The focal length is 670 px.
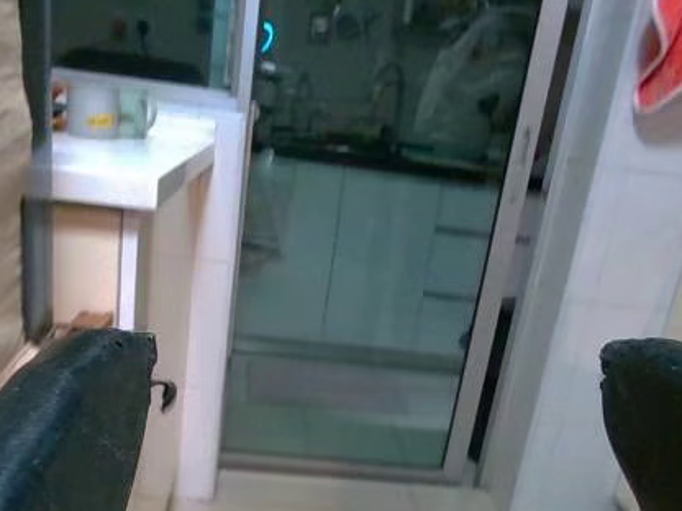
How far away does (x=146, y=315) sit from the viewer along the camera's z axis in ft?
2.698

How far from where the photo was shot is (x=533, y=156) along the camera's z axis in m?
1.368

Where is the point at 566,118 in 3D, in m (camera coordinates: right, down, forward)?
(0.443, -0.268, 1.335)

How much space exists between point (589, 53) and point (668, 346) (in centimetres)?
134.7

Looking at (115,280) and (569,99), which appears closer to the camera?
(115,280)

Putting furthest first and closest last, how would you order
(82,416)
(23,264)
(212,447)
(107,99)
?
1. (212,447)
2. (107,99)
3. (23,264)
4. (82,416)

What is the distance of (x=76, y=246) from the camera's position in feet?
2.351

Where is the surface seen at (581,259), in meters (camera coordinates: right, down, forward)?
(0.460, 0.009, 1.288)

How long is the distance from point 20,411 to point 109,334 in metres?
0.021

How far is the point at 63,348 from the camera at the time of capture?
0.276ft

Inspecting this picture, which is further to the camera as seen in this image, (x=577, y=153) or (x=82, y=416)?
(x=577, y=153)

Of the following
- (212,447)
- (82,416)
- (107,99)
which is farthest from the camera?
(212,447)

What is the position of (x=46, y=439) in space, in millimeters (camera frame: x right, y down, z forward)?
(-30, 19, 66)

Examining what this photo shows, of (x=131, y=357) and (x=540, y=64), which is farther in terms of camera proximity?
(x=540, y=64)

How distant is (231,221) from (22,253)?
697mm

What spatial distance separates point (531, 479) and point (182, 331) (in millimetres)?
797

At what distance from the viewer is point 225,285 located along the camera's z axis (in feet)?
3.968

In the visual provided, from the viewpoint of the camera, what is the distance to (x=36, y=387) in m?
0.073

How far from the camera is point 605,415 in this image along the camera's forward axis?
0.342ft

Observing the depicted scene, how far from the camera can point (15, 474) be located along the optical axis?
0.061 m

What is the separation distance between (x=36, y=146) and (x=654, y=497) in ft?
1.703

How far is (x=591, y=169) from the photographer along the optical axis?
4.154 ft

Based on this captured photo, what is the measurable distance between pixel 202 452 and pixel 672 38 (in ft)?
3.680
